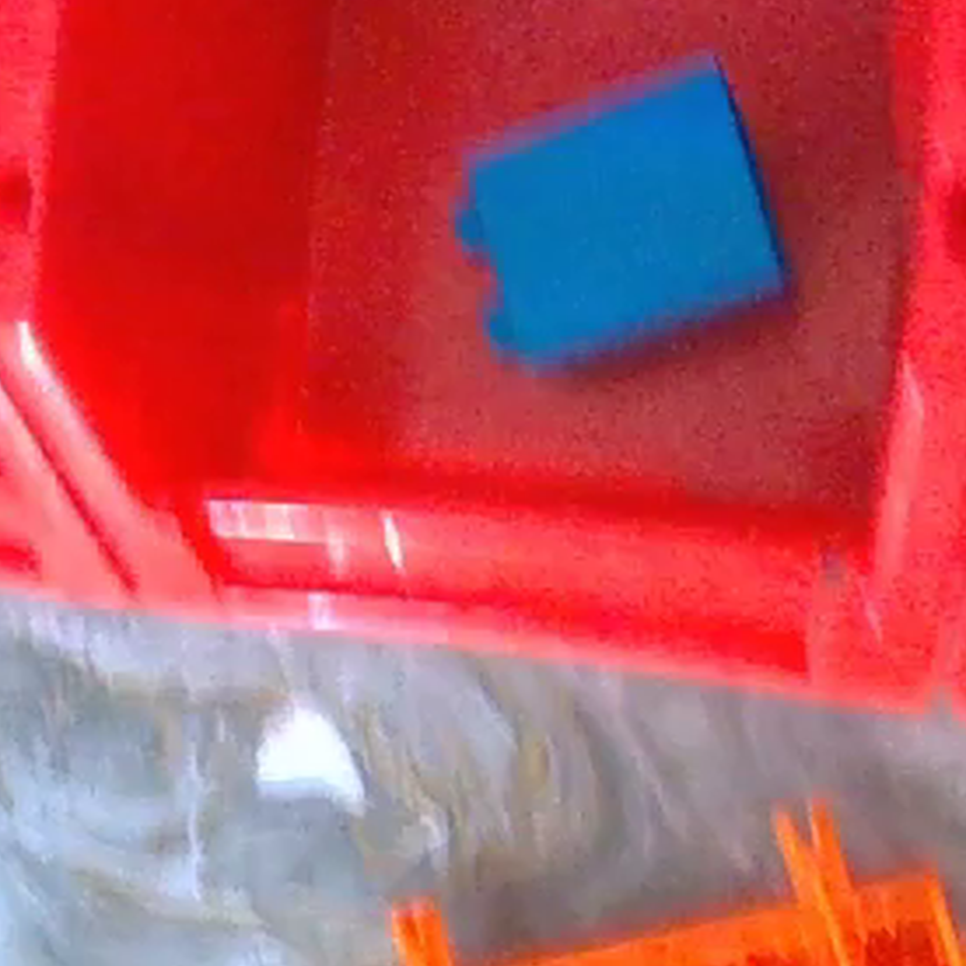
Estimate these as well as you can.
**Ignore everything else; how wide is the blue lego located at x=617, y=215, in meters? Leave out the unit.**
0.038

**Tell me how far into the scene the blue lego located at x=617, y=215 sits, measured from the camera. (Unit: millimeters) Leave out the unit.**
190

